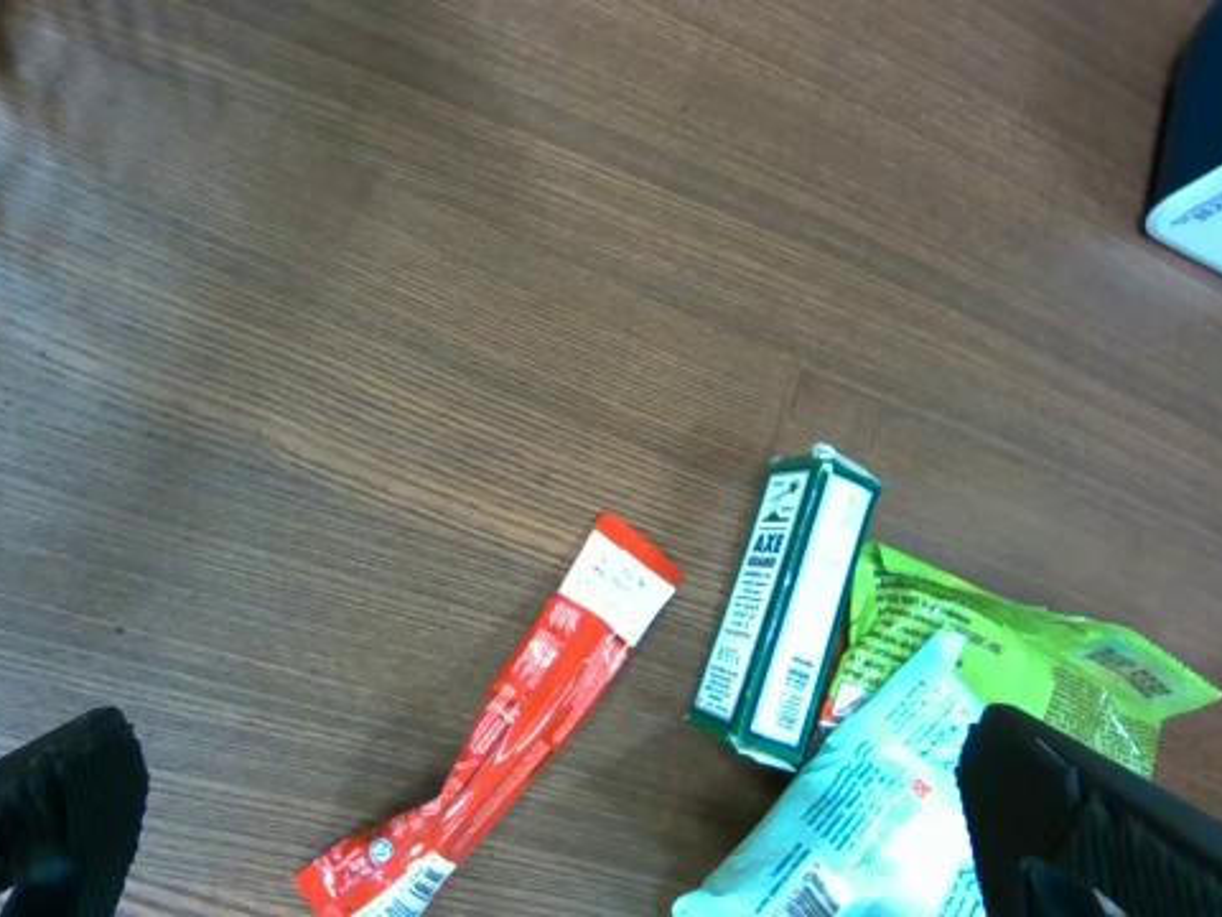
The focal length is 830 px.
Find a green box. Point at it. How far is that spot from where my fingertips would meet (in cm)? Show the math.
Where the fingertips would meet: at (548, 753), depth ≈ 9.5 cm
Green box: at (767, 676), depth ≈ 24.9 cm
Ahead = object depth - fingertip depth = 24.9 - 9.5 = 15.4 cm
Right of the fingertips ≈ 6.4 cm
Down from the fingertips ≈ 3.1 cm
Straight-line distance = sqrt(ahead^2 + right^2 + down^2) = sqrt(15.4^2 + 6.4^2 + 3.1^2) = 17.0 cm
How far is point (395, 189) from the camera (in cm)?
27.1
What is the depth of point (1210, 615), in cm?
34.4
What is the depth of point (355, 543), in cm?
25.5
